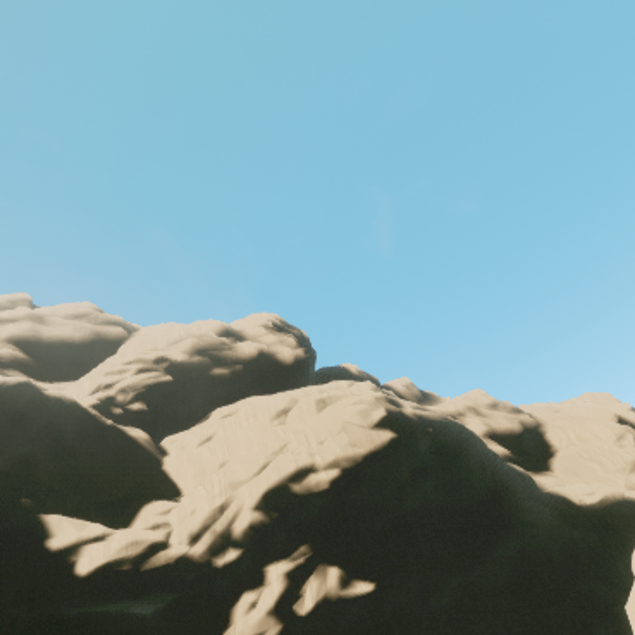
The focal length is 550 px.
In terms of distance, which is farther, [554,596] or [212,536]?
[554,596]

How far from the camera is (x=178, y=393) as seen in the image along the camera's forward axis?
6699 cm

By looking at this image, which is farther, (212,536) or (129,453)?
(129,453)

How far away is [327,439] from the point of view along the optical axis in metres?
50.3

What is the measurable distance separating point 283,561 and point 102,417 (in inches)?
1036

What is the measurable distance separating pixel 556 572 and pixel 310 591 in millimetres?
27354

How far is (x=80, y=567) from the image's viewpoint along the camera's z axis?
4192cm

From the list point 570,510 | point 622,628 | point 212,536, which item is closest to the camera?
point 212,536

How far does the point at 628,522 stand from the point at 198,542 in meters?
50.2

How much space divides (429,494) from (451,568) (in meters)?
7.18

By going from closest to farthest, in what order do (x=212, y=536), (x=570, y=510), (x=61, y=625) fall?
(x=61, y=625) < (x=212, y=536) < (x=570, y=510)

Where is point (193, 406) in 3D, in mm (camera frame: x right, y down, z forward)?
(-13798, 10578, 68170)

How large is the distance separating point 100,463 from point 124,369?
46.9 feet

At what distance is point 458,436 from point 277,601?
25137 mm

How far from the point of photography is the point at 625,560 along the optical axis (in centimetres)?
6015

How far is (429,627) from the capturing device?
42.0 m

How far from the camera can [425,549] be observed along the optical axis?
4698cm

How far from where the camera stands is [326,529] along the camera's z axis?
44634 millimetres

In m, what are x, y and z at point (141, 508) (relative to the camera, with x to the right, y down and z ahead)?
(-14.10, 16.05, 49.45)

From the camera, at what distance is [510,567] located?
2023 inches

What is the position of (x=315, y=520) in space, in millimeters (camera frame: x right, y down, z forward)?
(239, 16530, 45440)

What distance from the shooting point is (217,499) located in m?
47.1

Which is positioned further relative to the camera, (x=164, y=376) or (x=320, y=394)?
(x=164, y=376)
